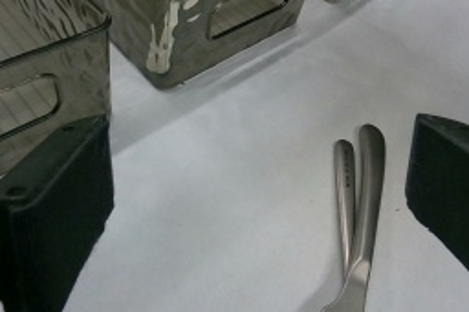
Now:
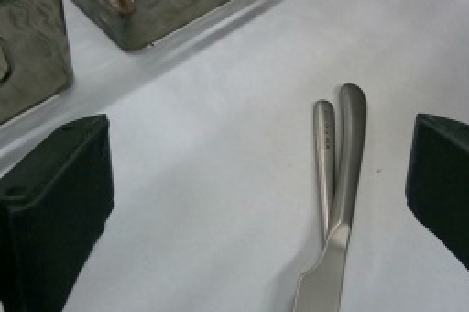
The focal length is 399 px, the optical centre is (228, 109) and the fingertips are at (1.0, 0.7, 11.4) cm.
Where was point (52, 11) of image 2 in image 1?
[98, 53]
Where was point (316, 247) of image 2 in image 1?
[337, 283]
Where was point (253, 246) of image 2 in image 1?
[276, 279]
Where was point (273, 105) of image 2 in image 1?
[296, 143]
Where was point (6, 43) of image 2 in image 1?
[59, 80]
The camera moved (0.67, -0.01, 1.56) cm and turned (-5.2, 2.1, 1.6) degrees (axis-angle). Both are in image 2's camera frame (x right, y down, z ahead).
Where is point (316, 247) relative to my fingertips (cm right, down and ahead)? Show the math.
Same point in image 1: (337, 283)
Lens distortion: small, but the parallax is too slight for a reliable depth
Depth ≈ 20.5 cm
Right of the camera = (x - centre x) × depth / focal length = (316 - 228) × 20.5 / 399 = 4.5 cm
Down from the camera = (y - centre y) × depth / focal length = (247 - 109) × 20.5 / 399 = 7.1 cm
Offset = (right, down, depth) - fingertips = (4.5, 7.1, 20.5) - (1.0, 0.7, 11.4) = (3.5, 6.4, 9.1) cm
Between the fingers? no
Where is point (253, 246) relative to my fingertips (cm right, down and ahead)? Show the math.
Same point in image 1: (276, 279)
Lens distortion: small
With the camera's turn undone = (276, 279) rotated by (5.2, -2.1, -1.6) degrees = (264, 236)
Disparity in x = 264 - 253 = 11 px
Pixels from centre = 264 - 228 = 36 px
Depth = (focal length × move right - pixels from centre × move ahead) / disparity = (399 × 0.67 - 36 × 1.56) / 11 = (267.33 - 56.16) / 11 = 211.17 / 11 = 19.2 cm
Right of the camera = (x - centre x) × depth / focal length = (253 - 228) × 19.2 / 399 = 1.2 cm
Down from the camera = (y - centre y) × depth / focal length = (246 - 109) × 19.2 / 399 = 6.6 cm
Offset = (right, down, depth) - fingertips = (1.2, 6.6, 19.2) - (1.0, 0.7, 11.4) = (0.2, 5.9, 7.8) cm
Between the fingers? no
